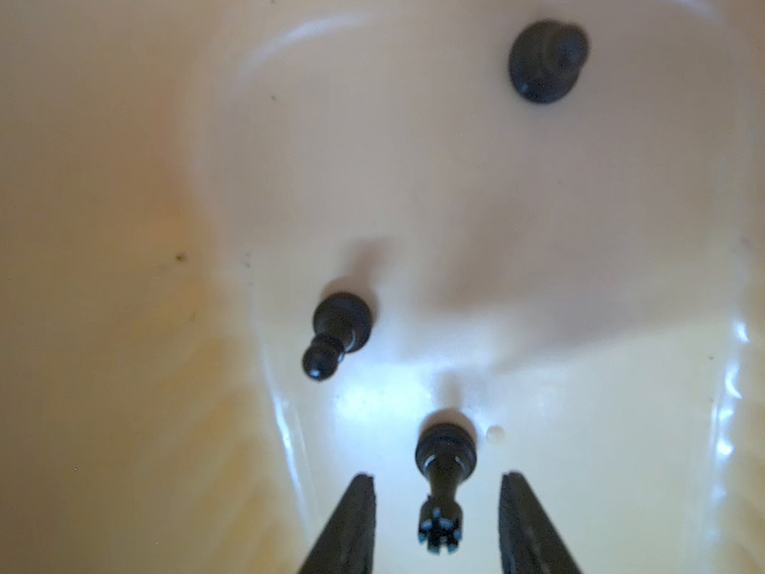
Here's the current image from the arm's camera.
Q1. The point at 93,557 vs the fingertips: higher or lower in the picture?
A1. lower

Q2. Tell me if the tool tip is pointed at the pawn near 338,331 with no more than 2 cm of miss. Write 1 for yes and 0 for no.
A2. 0

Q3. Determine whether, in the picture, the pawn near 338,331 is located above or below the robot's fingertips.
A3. above

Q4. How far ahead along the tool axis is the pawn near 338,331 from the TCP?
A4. approximately 22 mm

